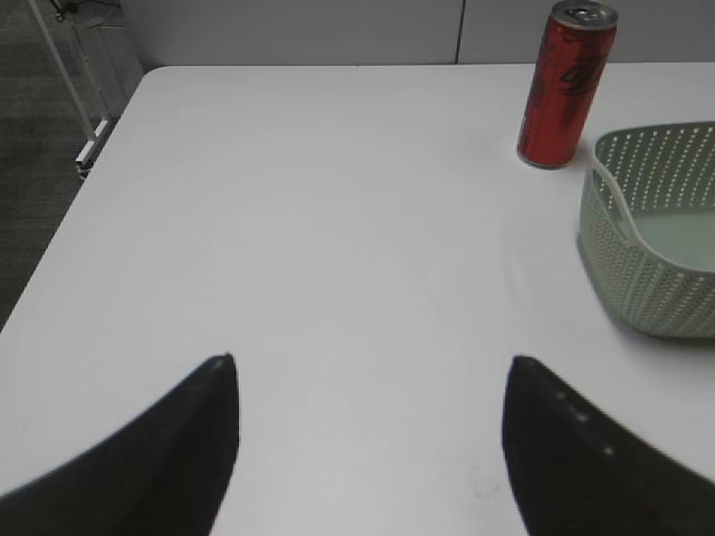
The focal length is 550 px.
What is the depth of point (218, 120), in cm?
61.0
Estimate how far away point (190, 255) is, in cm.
47.2
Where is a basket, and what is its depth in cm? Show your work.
Pixel: (664, 222)
Edge pixels: (646, 127), (646, 332)
Size in the image = 332 − 127 = 205 px
Real size ≈ 16.4 cm
Distance = focal length × real size ÷ size in the image = 550 × 16.4 ÷ 205 = 44.0 cm
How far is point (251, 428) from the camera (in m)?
0.365
